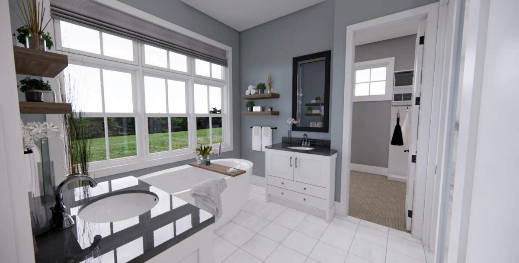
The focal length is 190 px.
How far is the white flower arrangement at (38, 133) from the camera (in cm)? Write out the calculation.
Opposite edges: (21, 135), (62, 135)
Actual size ≈ 23.6 cm
Size in pixels = 62 - 21 = 41 px
Depth = focal length × actual size / size in pixels = 190 × 23.6 / 41 = 109.4 cm
